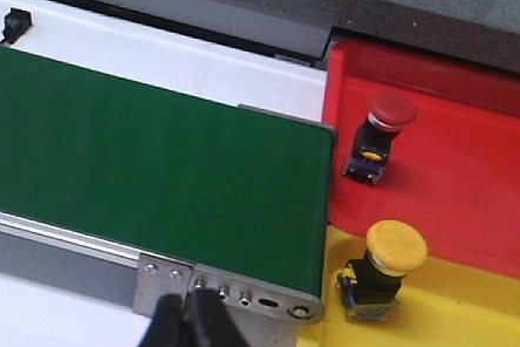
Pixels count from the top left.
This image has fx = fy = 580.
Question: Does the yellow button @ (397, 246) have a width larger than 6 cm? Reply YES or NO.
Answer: NO

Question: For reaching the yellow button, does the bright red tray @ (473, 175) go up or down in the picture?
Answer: down

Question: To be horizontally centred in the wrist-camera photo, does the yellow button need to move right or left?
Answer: left

